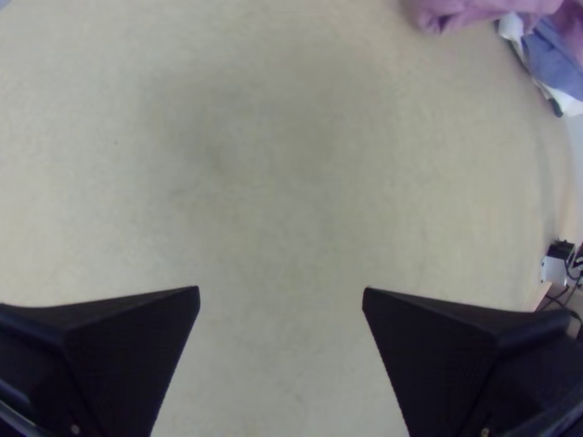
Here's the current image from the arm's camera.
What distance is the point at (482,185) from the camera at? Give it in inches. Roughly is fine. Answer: around 11 inches
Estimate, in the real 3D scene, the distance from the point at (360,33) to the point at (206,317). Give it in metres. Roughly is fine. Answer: around 0.29 metres
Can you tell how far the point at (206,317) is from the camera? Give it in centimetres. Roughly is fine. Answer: around 20 centimetres
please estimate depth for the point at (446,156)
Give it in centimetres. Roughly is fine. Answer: around 26 centimetres
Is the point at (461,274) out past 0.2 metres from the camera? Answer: yes
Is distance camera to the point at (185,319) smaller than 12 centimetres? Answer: yes
